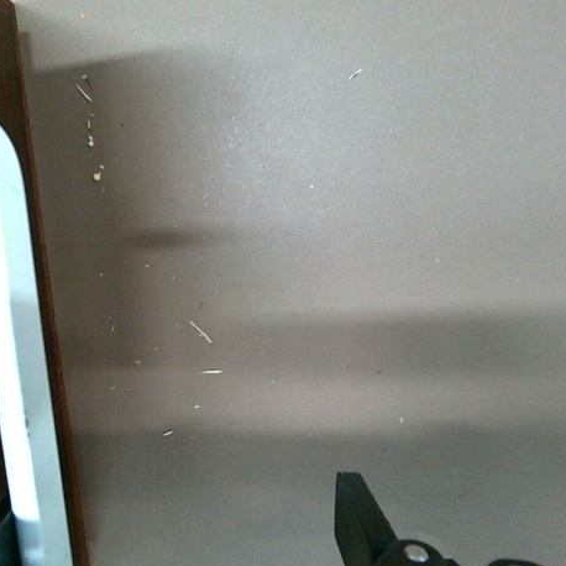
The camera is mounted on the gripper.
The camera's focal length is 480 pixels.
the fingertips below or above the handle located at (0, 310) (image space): below
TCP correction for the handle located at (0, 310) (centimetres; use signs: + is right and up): [-4.5, 6.4]
